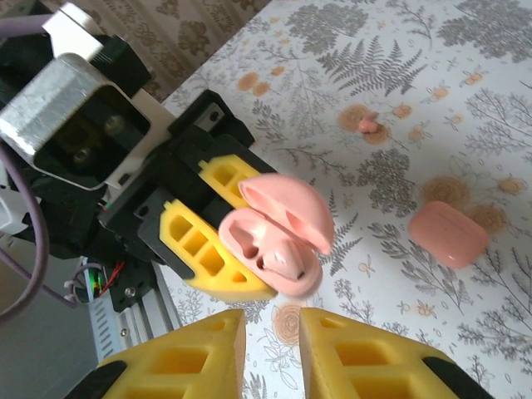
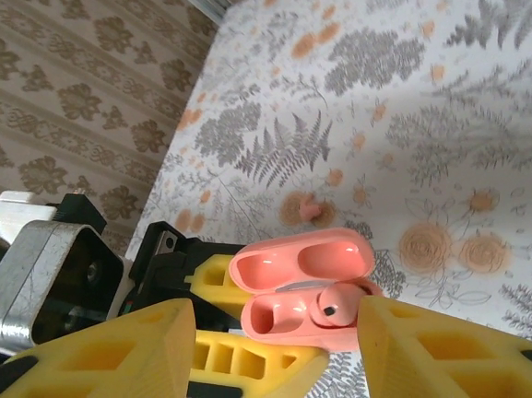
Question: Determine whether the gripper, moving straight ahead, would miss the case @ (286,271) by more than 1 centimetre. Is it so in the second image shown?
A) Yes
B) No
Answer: A) Yes

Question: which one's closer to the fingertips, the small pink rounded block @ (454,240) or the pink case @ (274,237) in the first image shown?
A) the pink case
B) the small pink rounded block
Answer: A) the pink case

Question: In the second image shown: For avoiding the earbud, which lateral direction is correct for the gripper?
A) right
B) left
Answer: B) left

